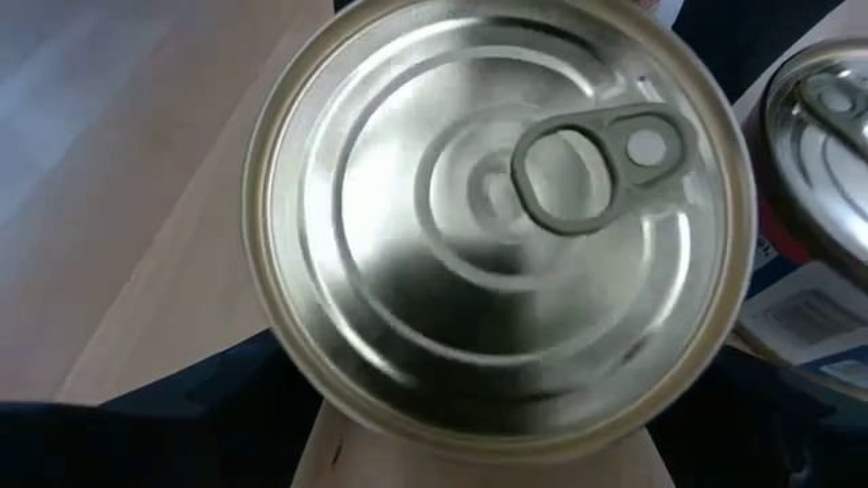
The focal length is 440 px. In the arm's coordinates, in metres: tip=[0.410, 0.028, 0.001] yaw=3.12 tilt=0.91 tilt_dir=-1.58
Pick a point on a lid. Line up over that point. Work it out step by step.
Lid: pixel (502, 217)
Where the gripper would land: (478, 324)
Error right in the picture ≈ 0.001 m
Error up in the picture ≈ 0.001 m
Picture right, in the arm's axes = (cos(yaw), sin(yaw)) = (cos(3.12), sin(3.12)) = (-1.000, 0.022)
Picture up, in the arm's axes = (-sin(yaw), cos(yaw)) = (-0.022, -1.000)
Move = error right × picture right + error up × picture up = 0.001 × (-1.000, 0.022) + 0.001 × (-0.022, -1.000) = (-0.001, -0.001) m
New position = tip + move = (0.410, 0.028) + (-0.001, -0.001) = (0.409, 0.027) m
Distance to move = √((-0.001)² + (-0.001)²) = 0.001 m
Already lined up (within 0.02 m)? 0.001 < 0.02, so yes
